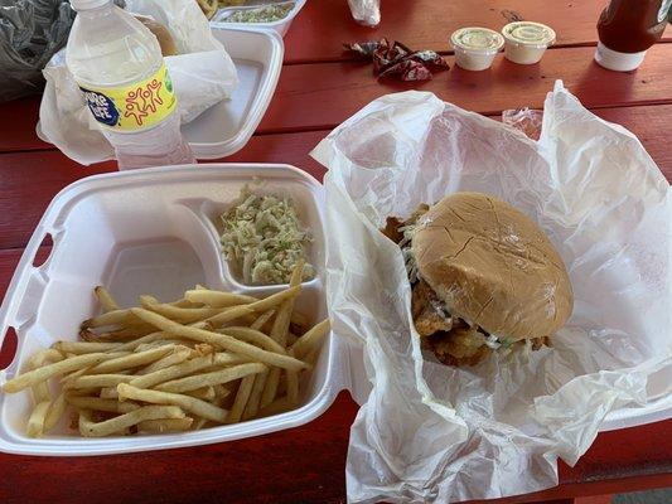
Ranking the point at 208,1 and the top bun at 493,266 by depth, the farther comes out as the point at 208,1.
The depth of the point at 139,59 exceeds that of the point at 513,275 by 4.3 in.
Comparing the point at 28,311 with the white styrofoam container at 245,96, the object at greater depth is the white styrofoam container at 245,96.
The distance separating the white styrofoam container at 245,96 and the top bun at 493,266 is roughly 13.7 in.
